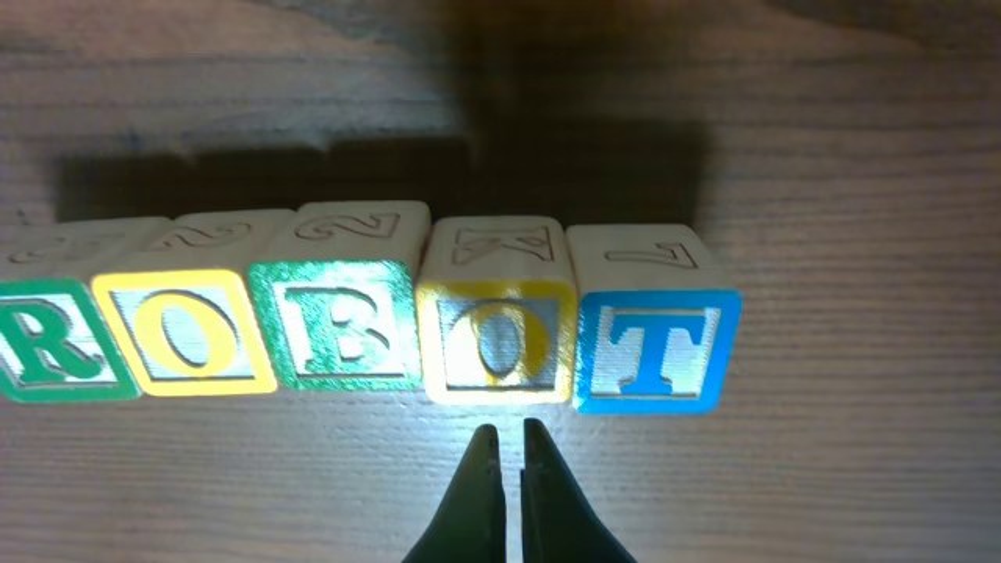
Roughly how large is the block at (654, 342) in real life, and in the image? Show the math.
True size ≈ 4.1 cm
Opposite edges: (654, 225), (654, 413)
Size in pixels = 413 - 225 = 188 px
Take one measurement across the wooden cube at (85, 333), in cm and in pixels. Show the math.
True size ≈ 3.9 cm
Opposite edges: (85, 222), (85, 399)
Size in pixels = 399 - 222 = 177 px
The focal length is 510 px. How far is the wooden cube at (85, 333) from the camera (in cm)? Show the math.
Distance from the camera = focal length × true size / size in pixels = 510 × 3.9 / 177 = 11.2 cm
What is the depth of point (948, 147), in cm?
10.8
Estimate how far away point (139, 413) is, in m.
0.151
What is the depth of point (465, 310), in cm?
9.4
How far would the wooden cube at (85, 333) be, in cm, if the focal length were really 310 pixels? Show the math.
Distance from the camera = focal length × true size / size in pixels = 310 × 3.9 / 177 = 6.8 cm
